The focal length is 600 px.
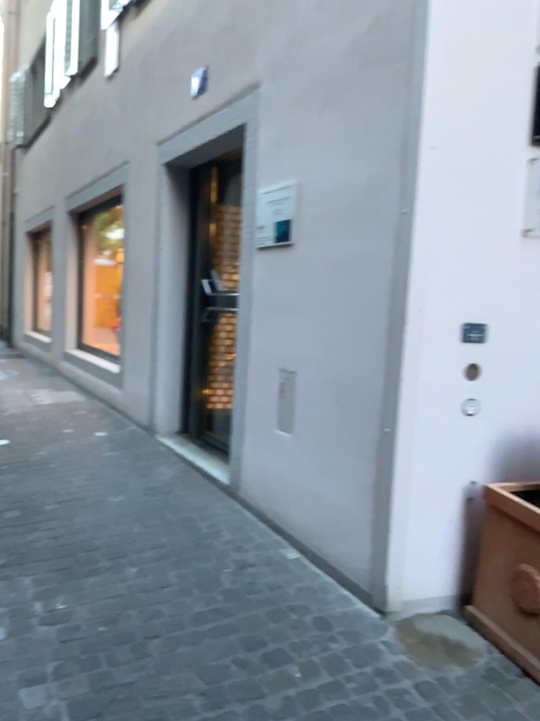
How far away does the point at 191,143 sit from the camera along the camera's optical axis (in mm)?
4164

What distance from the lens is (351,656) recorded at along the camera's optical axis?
2090 mm

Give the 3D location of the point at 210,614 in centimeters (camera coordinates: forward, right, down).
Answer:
(230, -22, 99)

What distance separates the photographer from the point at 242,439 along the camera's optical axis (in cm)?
340

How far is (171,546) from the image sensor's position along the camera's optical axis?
282cm

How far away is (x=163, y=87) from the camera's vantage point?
4656 millimetres

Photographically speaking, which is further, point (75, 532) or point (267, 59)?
point (267, 59)

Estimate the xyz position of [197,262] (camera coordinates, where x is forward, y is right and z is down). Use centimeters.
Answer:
(458, -55, -69)

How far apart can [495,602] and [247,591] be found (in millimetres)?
955

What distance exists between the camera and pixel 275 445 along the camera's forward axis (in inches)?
123

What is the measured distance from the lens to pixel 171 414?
4750 mm

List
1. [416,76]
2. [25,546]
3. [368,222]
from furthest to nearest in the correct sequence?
[25,546] > [368,222] > [416,76]

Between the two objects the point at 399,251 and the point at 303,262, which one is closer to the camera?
the point at 399,251

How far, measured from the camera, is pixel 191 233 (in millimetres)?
4594

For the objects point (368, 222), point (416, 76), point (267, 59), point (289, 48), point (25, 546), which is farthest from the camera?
point (267, 59)

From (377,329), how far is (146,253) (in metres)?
2.95

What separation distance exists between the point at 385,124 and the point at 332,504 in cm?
160

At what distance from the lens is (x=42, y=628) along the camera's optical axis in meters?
2.17

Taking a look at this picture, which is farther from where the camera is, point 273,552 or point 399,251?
point 273,552

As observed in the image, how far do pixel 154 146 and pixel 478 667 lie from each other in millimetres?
4133

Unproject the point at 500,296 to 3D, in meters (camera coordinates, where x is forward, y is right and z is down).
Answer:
(2.36, 0.91, -0.22)

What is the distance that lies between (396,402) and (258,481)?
48.5 inches

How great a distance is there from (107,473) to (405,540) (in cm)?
213
